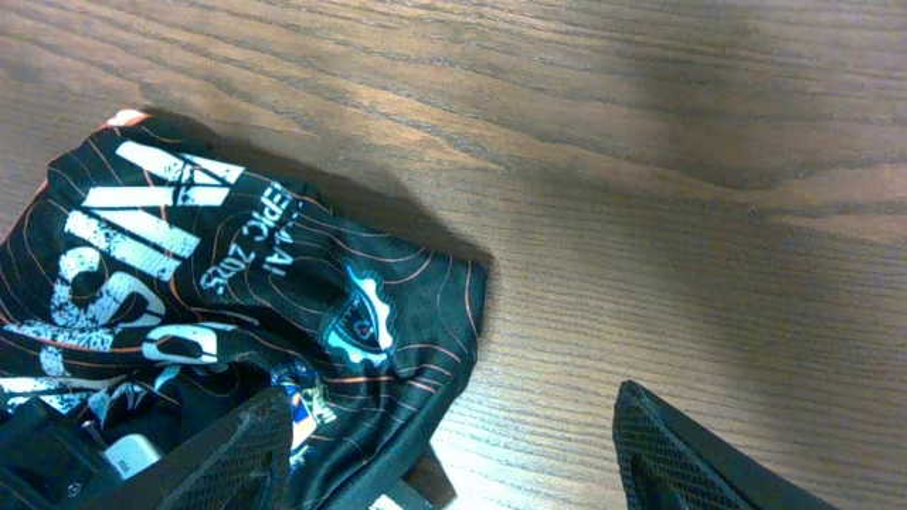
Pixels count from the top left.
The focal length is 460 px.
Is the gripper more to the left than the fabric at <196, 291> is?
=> no
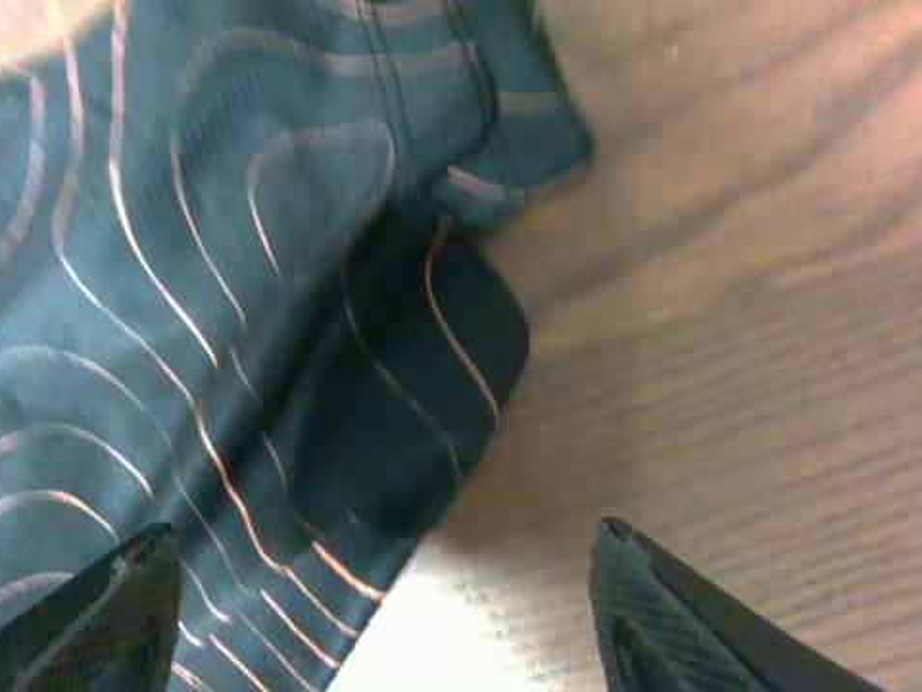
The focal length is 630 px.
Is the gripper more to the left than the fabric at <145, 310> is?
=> no
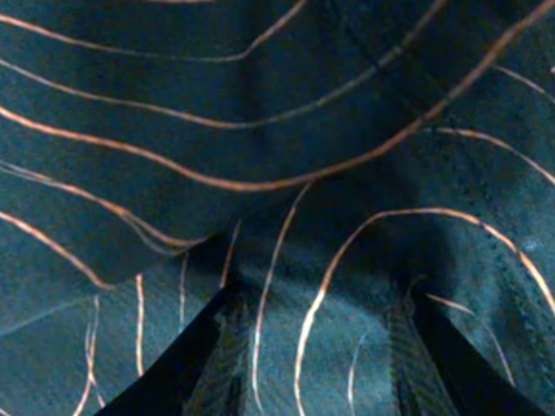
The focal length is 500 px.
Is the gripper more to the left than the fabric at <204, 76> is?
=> no
